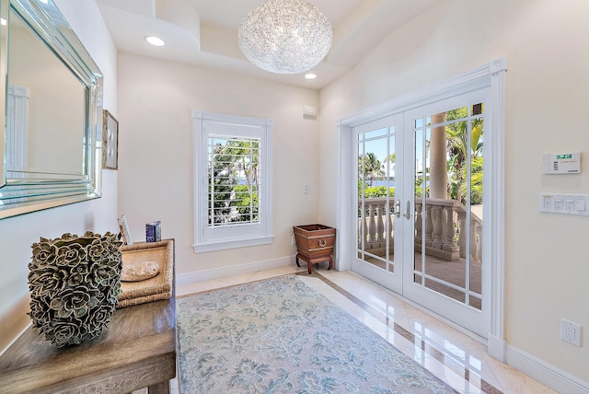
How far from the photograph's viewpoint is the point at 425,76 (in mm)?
2379

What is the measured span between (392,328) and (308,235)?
155 centimetres

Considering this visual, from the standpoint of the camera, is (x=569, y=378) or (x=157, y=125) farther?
(x=157, y=125)

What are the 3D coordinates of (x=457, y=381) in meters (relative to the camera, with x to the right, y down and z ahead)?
(1.03, 1.16, 1.63)

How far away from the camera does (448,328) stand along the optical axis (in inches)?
88.2

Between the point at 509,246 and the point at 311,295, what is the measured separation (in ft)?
6.06

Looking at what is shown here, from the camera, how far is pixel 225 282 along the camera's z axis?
10.8ft

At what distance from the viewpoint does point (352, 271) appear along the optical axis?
3.64m

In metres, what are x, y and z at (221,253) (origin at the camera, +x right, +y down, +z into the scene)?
(-0.97, 0.75, 3.43)

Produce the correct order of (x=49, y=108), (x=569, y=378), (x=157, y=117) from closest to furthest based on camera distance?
(x=49, y=108) < (x=569, y=378) < (x=157, y=117)

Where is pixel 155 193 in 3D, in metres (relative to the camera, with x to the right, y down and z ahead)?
(-1.61, -0.04, 3.02)

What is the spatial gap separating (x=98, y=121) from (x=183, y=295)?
2016mm

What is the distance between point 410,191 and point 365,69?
156 cm

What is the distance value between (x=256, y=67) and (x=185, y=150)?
1.35 metres

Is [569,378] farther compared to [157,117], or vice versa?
[157,117]

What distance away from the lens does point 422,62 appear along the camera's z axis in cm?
240

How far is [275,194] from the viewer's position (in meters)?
3.71

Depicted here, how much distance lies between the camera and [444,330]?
221 centimetres

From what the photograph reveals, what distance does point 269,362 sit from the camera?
1.82m

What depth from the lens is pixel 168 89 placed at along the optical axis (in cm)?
305

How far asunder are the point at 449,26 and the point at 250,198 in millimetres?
2749

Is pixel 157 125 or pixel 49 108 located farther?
pixel 157 125

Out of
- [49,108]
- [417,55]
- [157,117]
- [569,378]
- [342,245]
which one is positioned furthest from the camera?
[342,245]
